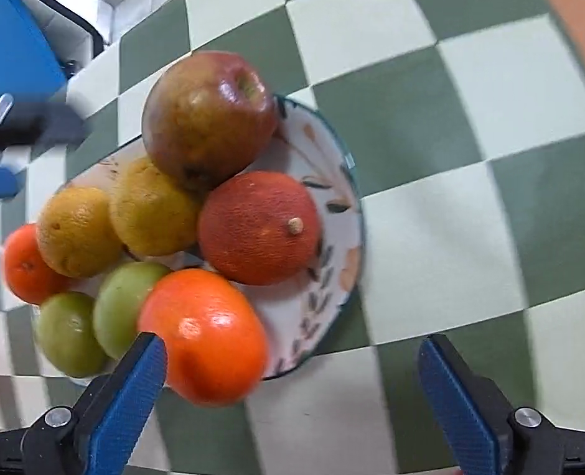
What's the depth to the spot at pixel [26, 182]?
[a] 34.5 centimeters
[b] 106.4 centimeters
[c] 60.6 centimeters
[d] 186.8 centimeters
a
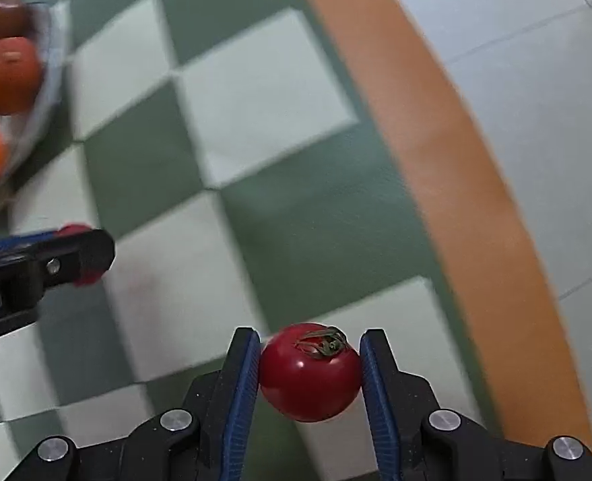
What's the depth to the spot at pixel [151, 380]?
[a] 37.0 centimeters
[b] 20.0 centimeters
b
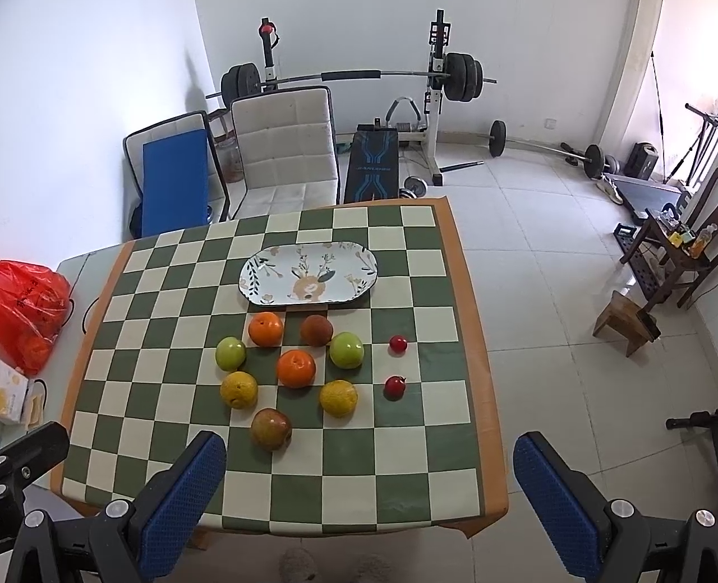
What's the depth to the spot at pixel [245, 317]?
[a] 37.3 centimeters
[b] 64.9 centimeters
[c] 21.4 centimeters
b
